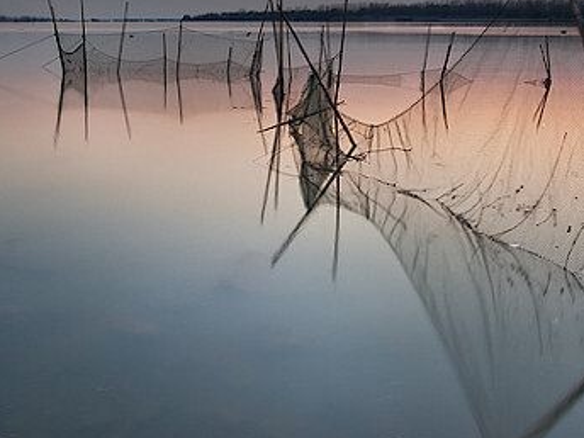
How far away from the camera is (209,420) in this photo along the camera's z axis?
3775 mm

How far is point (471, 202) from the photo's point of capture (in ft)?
25.5

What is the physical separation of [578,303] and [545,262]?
2.47 feet

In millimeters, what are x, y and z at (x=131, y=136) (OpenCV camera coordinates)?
(-2985, -1523, 11834)

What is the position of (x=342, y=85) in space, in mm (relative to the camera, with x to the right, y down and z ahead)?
(1530, -4651, 23127)

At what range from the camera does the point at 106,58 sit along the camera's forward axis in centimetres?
2206

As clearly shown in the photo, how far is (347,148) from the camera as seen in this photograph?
1059 cm

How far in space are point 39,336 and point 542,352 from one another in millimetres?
3219

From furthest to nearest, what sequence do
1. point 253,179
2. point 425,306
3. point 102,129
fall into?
1. point 102,129
2. point 253,179
3. point 425,306

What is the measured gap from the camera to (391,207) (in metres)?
7.55

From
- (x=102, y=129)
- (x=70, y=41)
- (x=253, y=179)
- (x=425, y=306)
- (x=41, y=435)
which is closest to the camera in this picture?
(x=41, y=435)

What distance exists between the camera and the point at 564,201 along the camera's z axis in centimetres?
796

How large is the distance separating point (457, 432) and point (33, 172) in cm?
691

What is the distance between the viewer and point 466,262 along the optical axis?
5.90 meters

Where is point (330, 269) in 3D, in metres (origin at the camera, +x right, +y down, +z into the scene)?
(0.27, 0.40, 6.05)

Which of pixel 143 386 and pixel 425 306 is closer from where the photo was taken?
pixel 143 386

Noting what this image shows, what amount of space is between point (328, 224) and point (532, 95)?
1231 centimetres

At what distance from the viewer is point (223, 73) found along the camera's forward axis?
924 inches

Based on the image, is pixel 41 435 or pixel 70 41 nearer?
pixel 41 435

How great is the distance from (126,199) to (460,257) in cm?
386

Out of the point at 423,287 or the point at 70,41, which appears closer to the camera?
the point at 423,287

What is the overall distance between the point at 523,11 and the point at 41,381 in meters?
6.55

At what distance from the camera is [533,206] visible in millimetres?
7549
